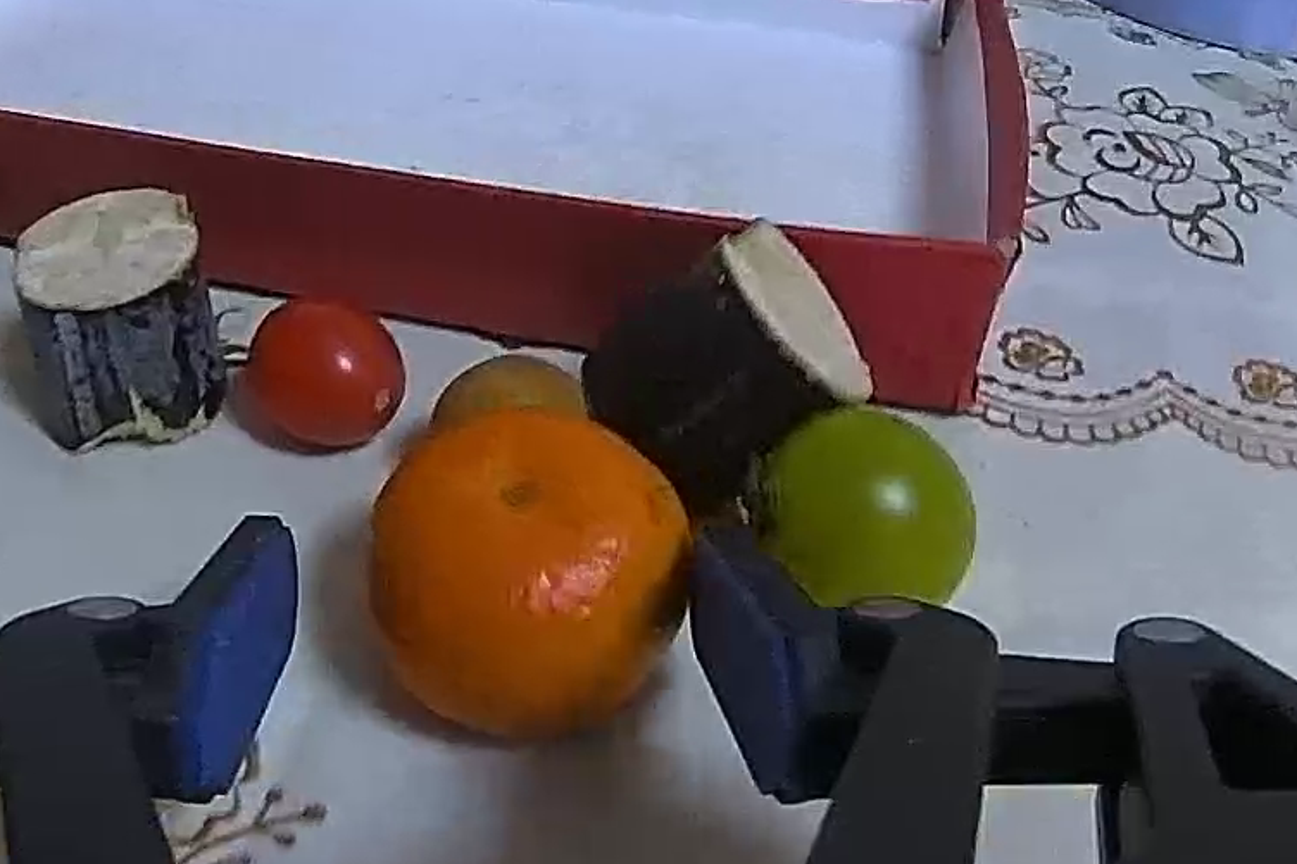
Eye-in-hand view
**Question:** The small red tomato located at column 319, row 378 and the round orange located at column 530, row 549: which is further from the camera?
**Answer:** small red tomato

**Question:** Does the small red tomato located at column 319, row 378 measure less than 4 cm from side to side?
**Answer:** yes

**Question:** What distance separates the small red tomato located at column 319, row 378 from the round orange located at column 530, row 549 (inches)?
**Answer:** 3

